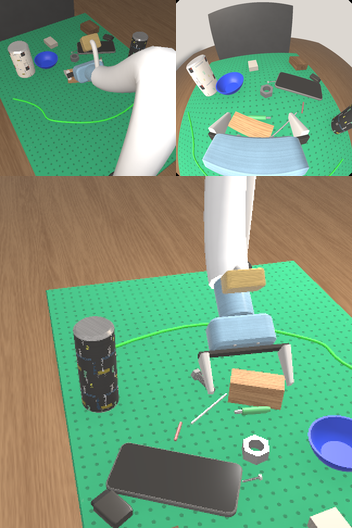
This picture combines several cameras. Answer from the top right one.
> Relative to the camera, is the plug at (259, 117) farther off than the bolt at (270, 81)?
No.
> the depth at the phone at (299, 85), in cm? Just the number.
21.6
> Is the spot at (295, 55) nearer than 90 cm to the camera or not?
Yes.
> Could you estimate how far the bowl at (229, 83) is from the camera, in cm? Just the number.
23.7
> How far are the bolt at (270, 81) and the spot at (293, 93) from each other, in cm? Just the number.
7.9
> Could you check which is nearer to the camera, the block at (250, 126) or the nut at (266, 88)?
block
